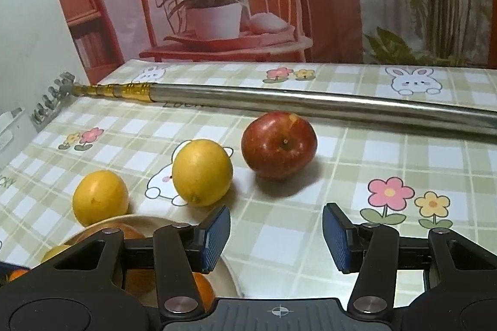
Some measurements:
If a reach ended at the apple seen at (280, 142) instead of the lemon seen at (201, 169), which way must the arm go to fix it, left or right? left
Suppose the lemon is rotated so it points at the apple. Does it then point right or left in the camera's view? right
